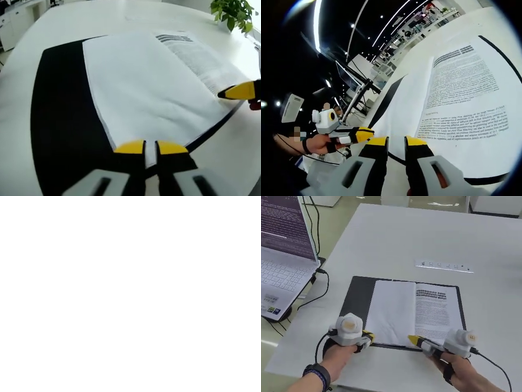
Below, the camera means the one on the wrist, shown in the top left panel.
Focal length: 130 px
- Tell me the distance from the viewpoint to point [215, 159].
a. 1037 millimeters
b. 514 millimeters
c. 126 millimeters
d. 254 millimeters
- c
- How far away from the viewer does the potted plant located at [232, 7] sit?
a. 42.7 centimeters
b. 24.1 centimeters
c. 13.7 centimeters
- a
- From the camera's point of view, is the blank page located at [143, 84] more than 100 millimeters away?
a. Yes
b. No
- a
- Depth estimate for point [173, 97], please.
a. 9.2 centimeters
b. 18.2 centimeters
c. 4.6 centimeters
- b
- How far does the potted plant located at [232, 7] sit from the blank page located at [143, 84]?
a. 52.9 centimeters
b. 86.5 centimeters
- b
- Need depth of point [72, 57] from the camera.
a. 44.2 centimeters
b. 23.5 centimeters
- b
